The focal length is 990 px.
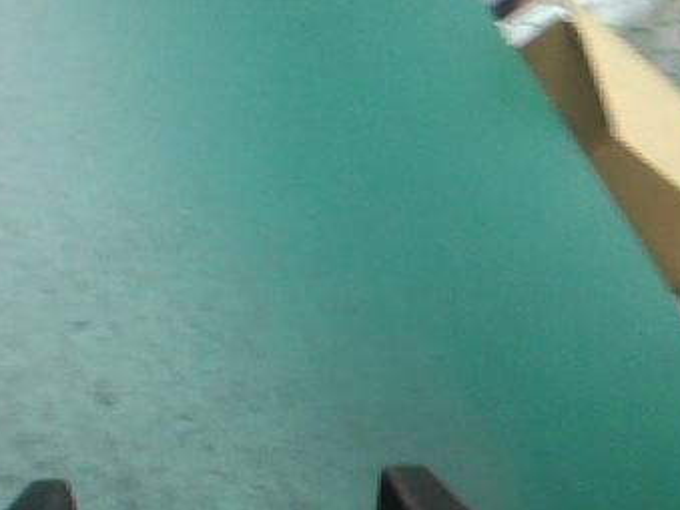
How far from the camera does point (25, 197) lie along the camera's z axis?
32.8 cm

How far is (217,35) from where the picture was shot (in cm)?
49.7

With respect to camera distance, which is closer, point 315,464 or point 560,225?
point 315,464

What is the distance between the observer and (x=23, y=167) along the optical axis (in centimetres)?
33.5

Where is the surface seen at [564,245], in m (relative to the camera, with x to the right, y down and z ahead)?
(0.153, -0.006, 0.711)

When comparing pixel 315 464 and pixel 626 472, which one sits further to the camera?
pixel 626 472

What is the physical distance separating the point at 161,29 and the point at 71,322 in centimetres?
19.2

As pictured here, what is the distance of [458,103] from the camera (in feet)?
2.338

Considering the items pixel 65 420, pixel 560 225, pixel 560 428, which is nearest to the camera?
pixel 65 420

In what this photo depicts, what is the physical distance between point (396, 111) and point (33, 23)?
27.9 centimetres

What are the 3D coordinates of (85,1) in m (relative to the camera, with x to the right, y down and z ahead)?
(-0.109, -0.109, 0.421)

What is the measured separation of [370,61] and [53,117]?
1.004 ft

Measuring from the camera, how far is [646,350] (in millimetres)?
716

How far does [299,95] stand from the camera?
1.738 feet

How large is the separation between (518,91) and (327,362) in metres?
0.488

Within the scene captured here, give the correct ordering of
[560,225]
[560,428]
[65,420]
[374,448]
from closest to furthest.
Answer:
[65,420] < [374,448] < [560,428] < [560,225]

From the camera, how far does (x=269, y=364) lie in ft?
1.243

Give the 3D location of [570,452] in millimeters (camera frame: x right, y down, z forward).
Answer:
(118, 103, 533)

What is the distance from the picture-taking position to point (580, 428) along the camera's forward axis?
558 mm

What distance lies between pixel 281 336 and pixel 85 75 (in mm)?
131

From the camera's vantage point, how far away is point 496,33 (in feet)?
2.920

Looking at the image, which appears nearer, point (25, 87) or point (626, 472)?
point (25, 87)

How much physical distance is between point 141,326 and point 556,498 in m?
0.250
